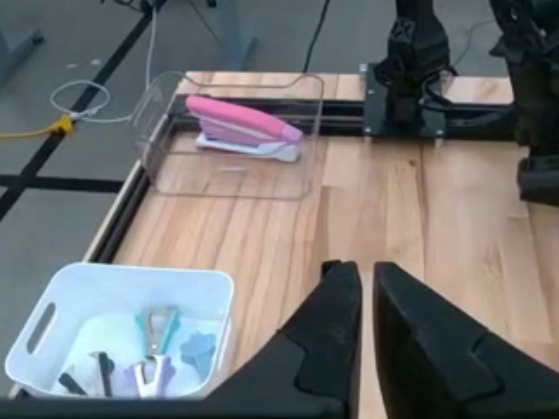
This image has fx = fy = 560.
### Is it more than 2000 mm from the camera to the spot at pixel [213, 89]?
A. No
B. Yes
A. No

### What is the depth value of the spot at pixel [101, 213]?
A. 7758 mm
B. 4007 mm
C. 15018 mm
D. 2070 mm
D. 2070 mm

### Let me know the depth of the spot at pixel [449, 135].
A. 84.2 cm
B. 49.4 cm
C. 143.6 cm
A. 84.2 cm

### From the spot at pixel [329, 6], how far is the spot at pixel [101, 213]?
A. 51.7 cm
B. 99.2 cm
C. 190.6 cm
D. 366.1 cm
C. 190.6 cm

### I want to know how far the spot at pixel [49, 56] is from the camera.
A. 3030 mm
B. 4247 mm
A. 3030 mm

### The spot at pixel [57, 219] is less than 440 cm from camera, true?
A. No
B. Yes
B. Yes

